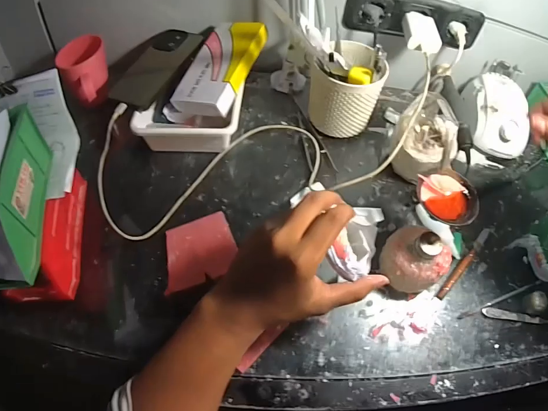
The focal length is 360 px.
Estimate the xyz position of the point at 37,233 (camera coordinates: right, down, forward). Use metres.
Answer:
(-0.253, 0.030, 0.320)

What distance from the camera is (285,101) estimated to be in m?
0.531

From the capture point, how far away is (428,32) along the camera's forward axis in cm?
43.7

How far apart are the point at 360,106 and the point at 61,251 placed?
1.364 ft

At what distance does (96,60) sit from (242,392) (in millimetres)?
477

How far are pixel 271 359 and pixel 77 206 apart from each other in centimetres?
30.8

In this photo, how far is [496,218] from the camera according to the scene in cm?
44.7

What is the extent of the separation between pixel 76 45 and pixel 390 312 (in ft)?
1.863

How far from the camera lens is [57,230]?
0.362m

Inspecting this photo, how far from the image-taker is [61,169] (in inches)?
14.23

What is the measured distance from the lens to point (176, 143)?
468 millimetres

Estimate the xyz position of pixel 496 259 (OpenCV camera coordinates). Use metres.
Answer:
(0.297, 0.076, 0.415)

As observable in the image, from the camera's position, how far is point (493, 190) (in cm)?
46.8

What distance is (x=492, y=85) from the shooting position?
0.475 meters

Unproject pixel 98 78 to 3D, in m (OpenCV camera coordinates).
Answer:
(-0.272, -0.184, 0.470)

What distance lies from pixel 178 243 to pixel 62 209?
6.04 inches

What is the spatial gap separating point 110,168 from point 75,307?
0.860ft

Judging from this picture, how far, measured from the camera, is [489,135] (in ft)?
1.559
